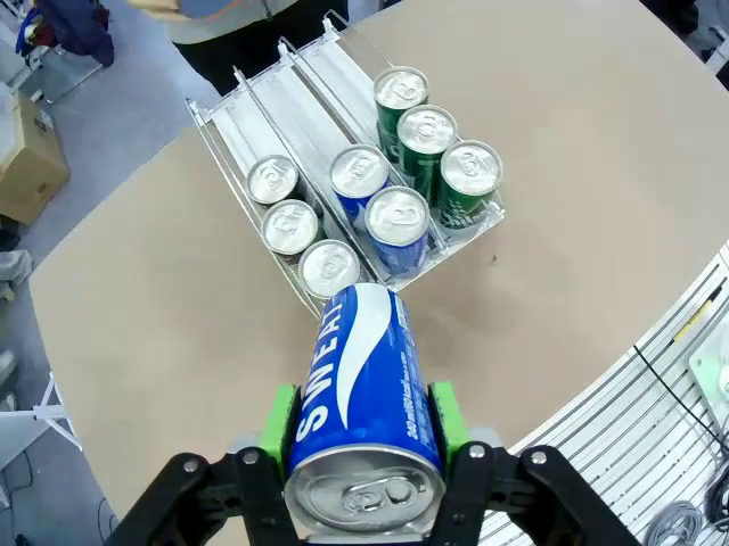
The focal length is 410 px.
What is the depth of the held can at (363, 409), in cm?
13.3
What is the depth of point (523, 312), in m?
0.438
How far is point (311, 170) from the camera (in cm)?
49.9
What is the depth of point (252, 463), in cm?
9.9
